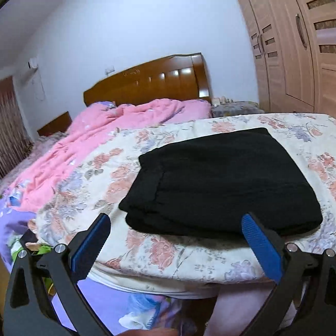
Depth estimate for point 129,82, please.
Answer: Approximately 1.776 m.
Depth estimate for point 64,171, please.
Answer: Approximately 0.681 m.
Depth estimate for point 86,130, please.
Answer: Approximately 1.242 m.
